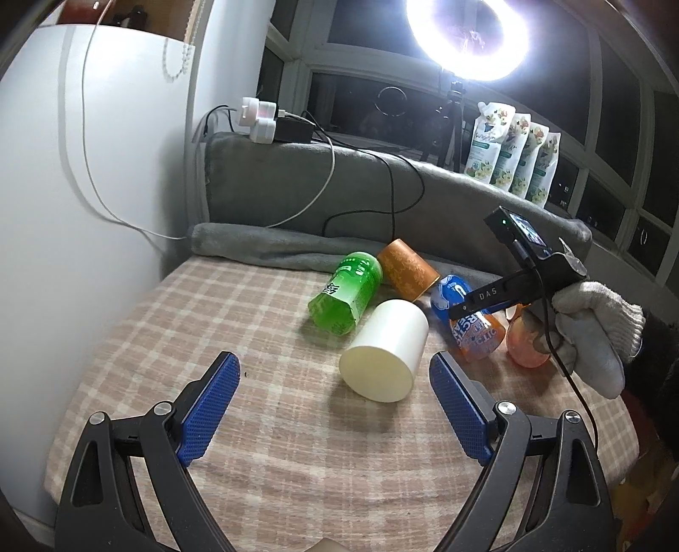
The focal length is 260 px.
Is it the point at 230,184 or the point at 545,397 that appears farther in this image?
the point at 230,184

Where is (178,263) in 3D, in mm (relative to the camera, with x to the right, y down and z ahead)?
(-315, -39, 461)

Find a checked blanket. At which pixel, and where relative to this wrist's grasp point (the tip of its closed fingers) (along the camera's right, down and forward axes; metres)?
(254,322), offset (-0.100, 0.015, 0.182)

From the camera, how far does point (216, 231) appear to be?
1.318ft

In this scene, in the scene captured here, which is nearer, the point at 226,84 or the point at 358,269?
the point at 358,269

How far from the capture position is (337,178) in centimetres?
39.9

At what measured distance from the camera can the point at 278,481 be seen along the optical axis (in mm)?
161

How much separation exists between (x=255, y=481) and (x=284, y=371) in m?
0.123

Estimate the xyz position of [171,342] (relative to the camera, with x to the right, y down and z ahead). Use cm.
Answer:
(-19.1, 6.9, 25.7)

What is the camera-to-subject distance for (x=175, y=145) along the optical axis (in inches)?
13.87

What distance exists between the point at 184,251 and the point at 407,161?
45.8 cm

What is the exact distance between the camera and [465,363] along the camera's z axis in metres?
0.305

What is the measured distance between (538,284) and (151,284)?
0.551 metres

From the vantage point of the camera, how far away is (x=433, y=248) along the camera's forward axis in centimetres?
44.7

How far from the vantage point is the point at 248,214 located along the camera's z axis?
444mm

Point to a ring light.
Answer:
[467,38]

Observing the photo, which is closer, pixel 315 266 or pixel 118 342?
pixel 118 342

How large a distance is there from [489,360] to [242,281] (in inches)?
15.07

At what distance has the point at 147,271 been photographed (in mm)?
365
